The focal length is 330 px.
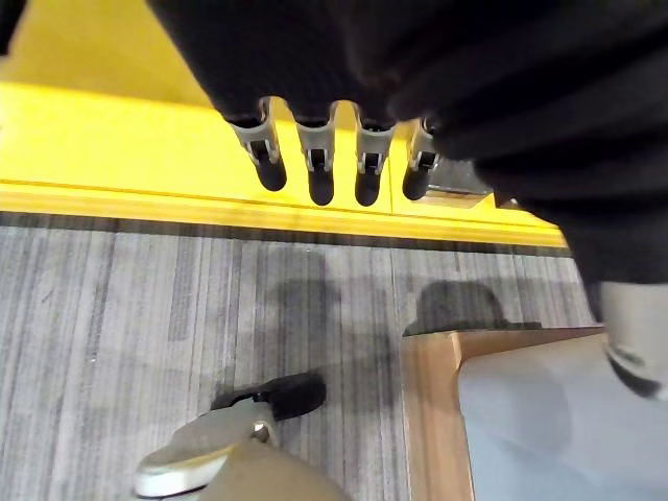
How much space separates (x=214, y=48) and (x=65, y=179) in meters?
0.417

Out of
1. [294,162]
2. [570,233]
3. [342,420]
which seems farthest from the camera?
[342,420]

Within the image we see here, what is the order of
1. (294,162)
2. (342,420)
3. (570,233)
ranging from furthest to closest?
1. (342,420)
2. (294,162)
3. (570,233)

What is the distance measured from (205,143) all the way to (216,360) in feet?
1.136

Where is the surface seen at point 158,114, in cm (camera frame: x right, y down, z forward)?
(-22.8, -19.4, 40.2)

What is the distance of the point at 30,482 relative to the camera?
1.502 ft

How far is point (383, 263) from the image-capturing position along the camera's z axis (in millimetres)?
644

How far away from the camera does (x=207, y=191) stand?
39.4cm

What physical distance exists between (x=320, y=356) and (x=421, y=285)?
24.0 cm

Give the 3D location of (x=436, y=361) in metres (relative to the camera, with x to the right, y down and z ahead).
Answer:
(0.149, 0.143, 0.514)

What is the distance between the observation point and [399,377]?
605 mm

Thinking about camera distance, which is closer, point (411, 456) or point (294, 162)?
point (294, 162)

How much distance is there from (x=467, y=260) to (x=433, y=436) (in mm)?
346

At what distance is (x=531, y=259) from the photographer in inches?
27.91

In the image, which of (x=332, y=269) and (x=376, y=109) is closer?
(x=376, y=109)

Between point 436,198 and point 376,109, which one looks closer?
point 376,109

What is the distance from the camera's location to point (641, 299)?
0.206 feet

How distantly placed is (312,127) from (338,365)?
51.7cm

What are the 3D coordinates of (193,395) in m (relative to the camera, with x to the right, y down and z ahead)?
(-0.241, 0.201, 0.528)

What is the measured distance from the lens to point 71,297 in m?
0.535

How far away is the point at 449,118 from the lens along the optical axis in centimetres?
6.2

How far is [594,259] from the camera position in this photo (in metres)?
0.065

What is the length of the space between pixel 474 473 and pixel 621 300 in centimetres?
42.6
